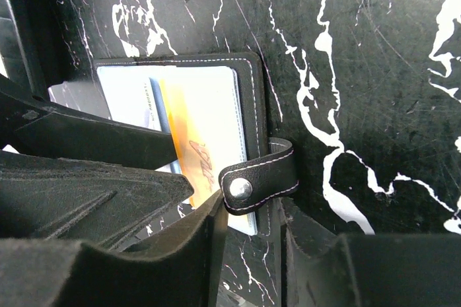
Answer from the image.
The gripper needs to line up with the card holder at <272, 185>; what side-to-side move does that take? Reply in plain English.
The sideways correction needed to align the end effector with the card holder at <272, 185> is 0.011 metres to the right.
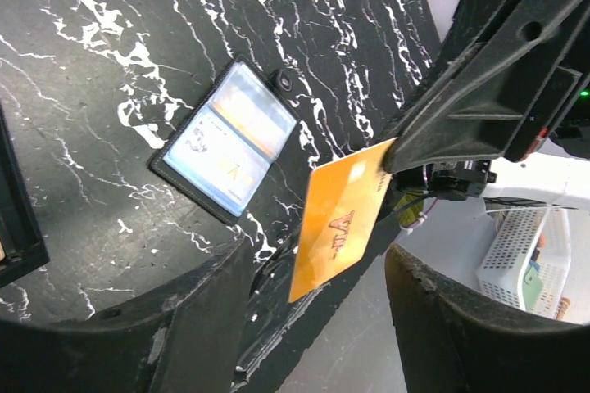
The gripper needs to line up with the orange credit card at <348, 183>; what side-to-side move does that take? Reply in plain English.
The sideways correction needed to align the end effector with the orange credit card at <348, 183> is 0.014 metres to the right.
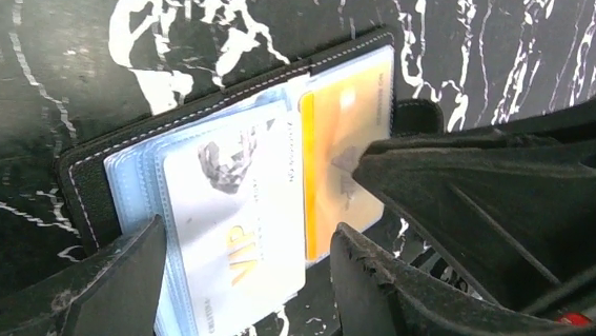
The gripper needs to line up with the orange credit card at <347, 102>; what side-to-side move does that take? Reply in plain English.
The sideways correction needed to align the end effector with the orange credit card at <347, 102> is 0.042 metres to the right.
